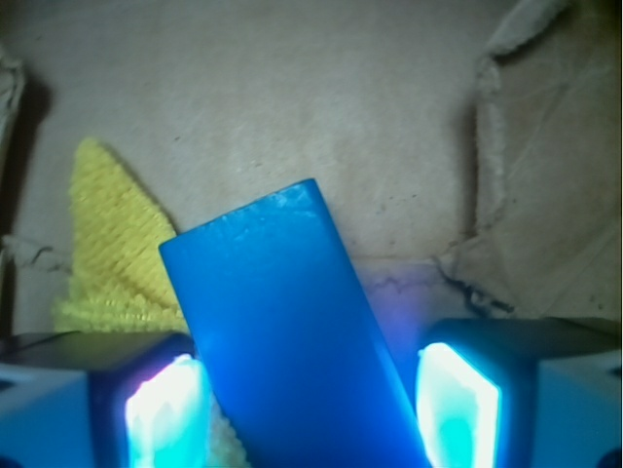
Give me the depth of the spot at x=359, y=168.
0.066 m.
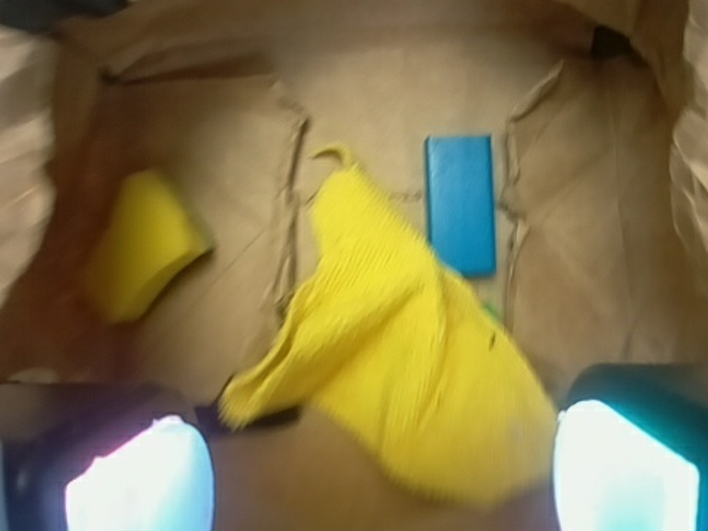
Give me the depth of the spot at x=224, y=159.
0.229 m.
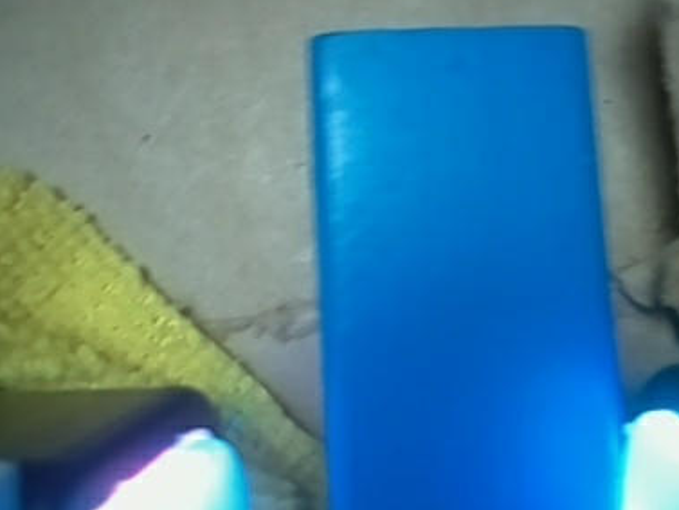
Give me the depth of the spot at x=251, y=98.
0.073 m.
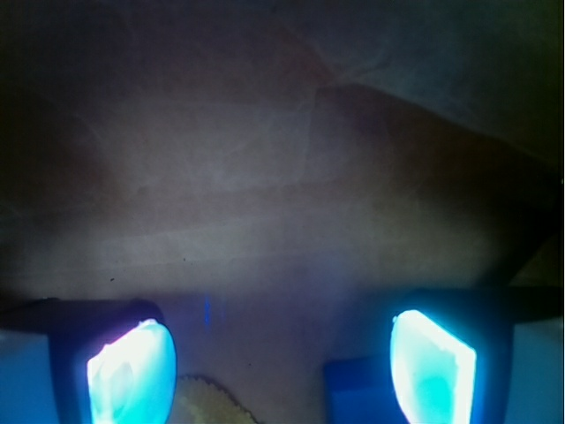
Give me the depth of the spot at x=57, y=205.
0.088 m.
